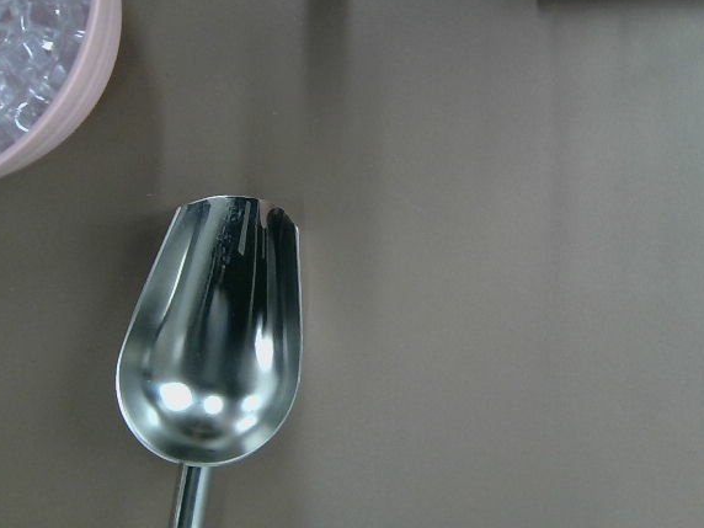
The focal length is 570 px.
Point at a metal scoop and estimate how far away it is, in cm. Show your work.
Location: (217, 331)
Edges: (176, 463), (266, 205)
Apparent size = sqrt((266 - 176)^2 + (463 - 205)^2) = 273 px
Physical size: about 14.8 cm
Depth = focal length * physical size / apparent size = 570 * 14.8 / 273 = 30.9 cm
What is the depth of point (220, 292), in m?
0.324
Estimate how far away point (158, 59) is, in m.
0.342
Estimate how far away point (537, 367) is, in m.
0.355
